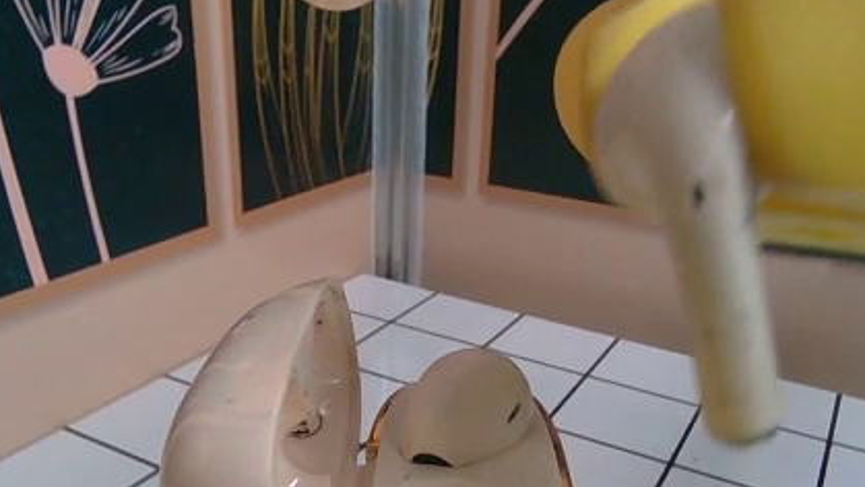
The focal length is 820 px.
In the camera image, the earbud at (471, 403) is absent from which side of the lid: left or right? Left.
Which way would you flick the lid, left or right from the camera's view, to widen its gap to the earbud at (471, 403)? Left.
